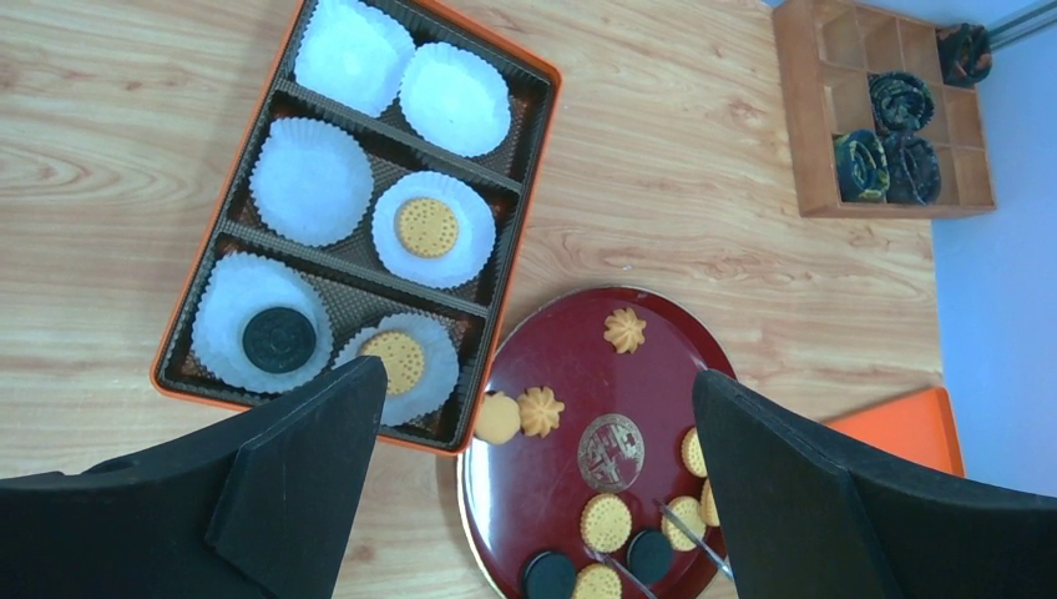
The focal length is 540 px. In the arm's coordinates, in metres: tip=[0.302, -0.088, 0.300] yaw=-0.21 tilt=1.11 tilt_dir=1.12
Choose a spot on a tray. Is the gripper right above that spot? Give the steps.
Tray: pixel (364, 292)
Where the gripper would land: (374, 388)
Gap right in the picture ≈ -0.014 m
Gap up in the picture ≈ 0.070 m
Picture right, in the arm's axes = (cos(yaw), sin(yaw)) = (cos(-0.21), sin(-0.21)) = (0.978, -0.208)
Picture up, in the arm's axes = (-sin(yaw), cos(yaw)) = (0.208, 0.978)
Move = gap right · picture right + gap up · picture up = -0.014 · (0.978, -0.208) + 0.070 · (0.208, 0.978) = (0.001, 0.071) m
Target = tip + move = (0.302, -0.088) + (0.001, 0.071) = (0.303, -0.017) m
Distance to move = √(0.001² + 0.071²) = 0.071 m
Lined up (within 0.02 m)? 0.071 ≥ 0.02, so no
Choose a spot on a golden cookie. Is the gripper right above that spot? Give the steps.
Golden cookie: pixel (428, 225)
Where the gripper would land: (374, 388)
Gap right in the picture ≈ 0.028 m
Gap up in the picture ≈ 0.127 m
Picture right, in the arm's axes = (cos(yaw), sin(yaw)) = (cos(-0.21), sin(-0.21)) = (0.978, -0.208)
Picture up, in the arm's axes = (-sin(yaw), cos(yaw)) = (0.208, 0.978)
Move = gap right · picture right + gap up · picture up = 0.028 · (0.978, -0.208) + 0.127 · (0.208, 0.978) = (0.054, 0.118) m
Target = tip + move = (0.302, -0.088) + (0.054, 0.118) = (0.356, 0.030) m
Distance to move = √(0.054² + 0.118²) = 0.130 m
Lined up (within 0.02 m)? 0.130 ≥ 0.02, so no
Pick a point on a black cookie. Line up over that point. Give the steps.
Black cookie: pixel (281, 333)
Where the gripper would land: (374, 388)
Gap right in the picture ≈ -0.068 m
Gap up in the picture ≈ 0.035 m
Picture right, in the arm's axes = (cos(yaw), sin(yaw)) = (cos(-0.21), sin(-0.21)) = (0.978, -0.208)
Picture up, in the arm's axes = (-sin(yaw), cos(yaw)) = (0.208, 0.978)
Move = gap right · picture right + gap up · picture up = -0.068 · (0.978, -0.208) + 0.035 · (0.208, 0.978) = (-0.059, 0.048) m
Target = tip + move = (0.302, -0.088) + (-0.059, 0.048) = (0.243, -0.040) m
Distance to move = √((-0.059)² + 0.048²) = 0.076 m
Lined up before the move (within 0.02 m)? 0.076 ≥ 0.02, so no
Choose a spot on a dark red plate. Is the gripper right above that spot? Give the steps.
Dark red plate: pixel (526, 492)
Where the gripper would land: (374, 388)
Gap right in the picture ≈ 0.129 m
Gap up in the picture ≈ -0.082 m
Picture right, in the arm's axes = (cos(yaw), sin(yaw)) = (cos(-0.21), sin(-0.21)) = (0.978, -0.208)
Picture up, in the arm's axes = (-sin(yaw), cos(yaw)) = (0.208, 0.978)
Move = gap right · picture right + gap up · picture up = 0.129 · (0.978, -0.208) + (-0.082) · (0.208, 0.978) = (0.109, -0.107) m
Target = tip + move = (0.302, -0.088) + (0.109, -0.107) = (0.411, -0.195) m
Distance to move = √(0.109² + (-0.107)²) = 0.153 m
Lined up (within 0.02 m)? 0.153 ≥ 0.02, so no
